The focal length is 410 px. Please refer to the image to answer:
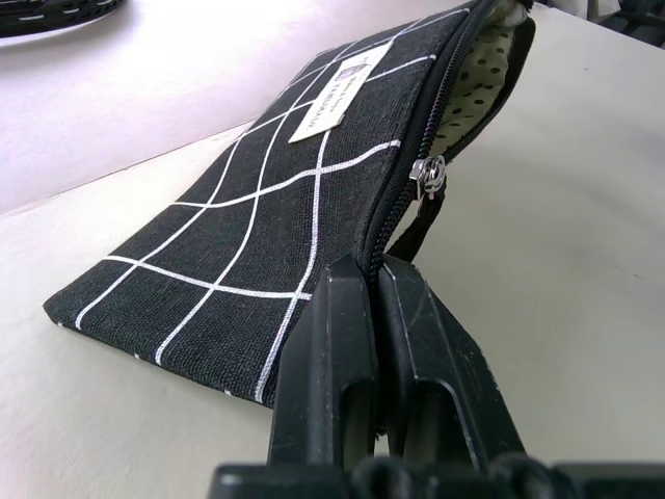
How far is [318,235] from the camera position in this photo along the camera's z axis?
0.12 meters

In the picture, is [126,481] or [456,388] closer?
[456,388]

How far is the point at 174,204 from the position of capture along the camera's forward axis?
192 millimetres

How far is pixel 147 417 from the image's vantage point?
12.4 centimetres

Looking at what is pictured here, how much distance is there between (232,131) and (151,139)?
45mm

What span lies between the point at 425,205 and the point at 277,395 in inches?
2.66

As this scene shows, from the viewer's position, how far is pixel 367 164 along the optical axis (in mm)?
117

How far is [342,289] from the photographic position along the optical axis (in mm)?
77

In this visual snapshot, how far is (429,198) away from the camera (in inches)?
4.33

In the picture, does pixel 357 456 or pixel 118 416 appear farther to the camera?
pixel 118 416

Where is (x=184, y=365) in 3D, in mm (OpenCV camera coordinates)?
(-45, 35, 124)

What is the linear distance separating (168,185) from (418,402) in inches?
7.11

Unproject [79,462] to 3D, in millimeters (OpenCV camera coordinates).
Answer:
(-73, 61, 116)

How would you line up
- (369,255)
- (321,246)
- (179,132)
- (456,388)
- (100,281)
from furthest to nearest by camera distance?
(179,132), (100,281), (321,246), (369,255), (456,388)

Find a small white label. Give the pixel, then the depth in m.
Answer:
[341,92], 0.158 m

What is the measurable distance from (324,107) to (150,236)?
90mm

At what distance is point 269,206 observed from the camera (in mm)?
145

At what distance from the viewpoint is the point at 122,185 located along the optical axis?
0.657 ft
